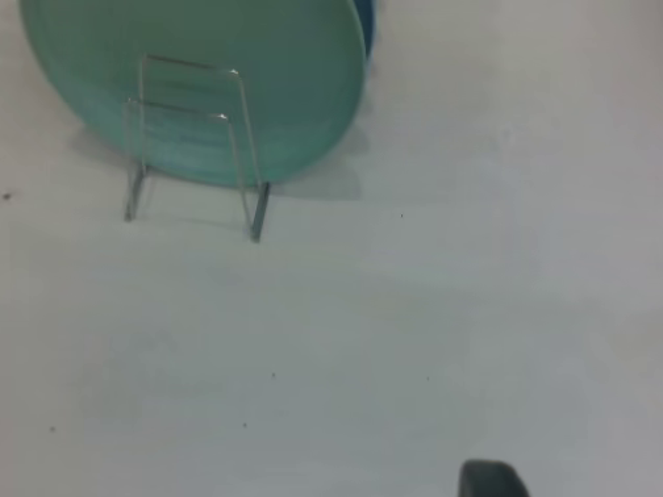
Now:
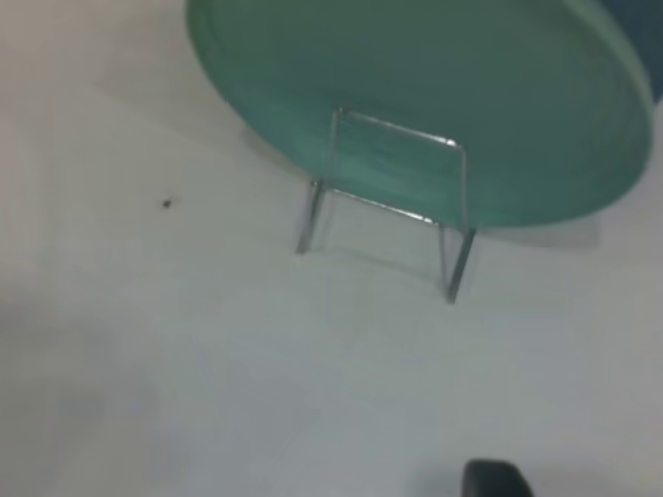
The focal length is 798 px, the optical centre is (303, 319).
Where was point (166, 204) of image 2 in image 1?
[5, 196]
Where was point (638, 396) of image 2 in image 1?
[410, 288]
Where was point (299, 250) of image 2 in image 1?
[126, 218]
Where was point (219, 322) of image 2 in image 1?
[59, 276]
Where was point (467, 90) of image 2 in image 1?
[237, 40]
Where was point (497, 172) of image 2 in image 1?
[274, 125]
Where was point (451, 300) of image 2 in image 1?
[256, 240]
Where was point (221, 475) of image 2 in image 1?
[70, 392]
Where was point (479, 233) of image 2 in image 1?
[273, 191]
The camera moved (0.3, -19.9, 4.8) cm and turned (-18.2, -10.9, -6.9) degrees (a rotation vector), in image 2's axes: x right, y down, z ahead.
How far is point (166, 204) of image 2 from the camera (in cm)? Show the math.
Same point in image 1: (5, 196)
Lens distortion: small
With the camera's turn undone = (5, 196) rotated by (18.2, 10.9, 6.9) degrees = (180, -102)
Parallax in y = -102 − 204 = -306 px
Pixels from centre = -102 − 319 = -421 px
Depth = (focal length × move down − pixels from centre × move ahead) ÷ parallax = (798 × (-19.9) − (-421) × 4.8) ÷ (-306) = (-15880.2 − (-2020.8)) ÷ (-306) = -13859.4 ÷ (-306) = 45.3 cm
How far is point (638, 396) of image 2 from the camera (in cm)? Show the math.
Same point in image 1: (410, 288)
Lens distortion: small
With the camera's turn undone = (410, 288) rotated by (18.2, 10.9, 6.9) degrees = (604, 39)
Parallax in y = 39 − 396 = -357 px
Pixels from centre = 39 − 319 = -280 px
Depth = (focal length × move down − pixels from centre × move ahead) ÷ parallax = (798 × (-19.9) − (-280) × 4.8) ÷ (-357) = (-15880.2 − (-1344)) ÷ (-357) = -14536.2 ÷ (-357) = 40.7 cm
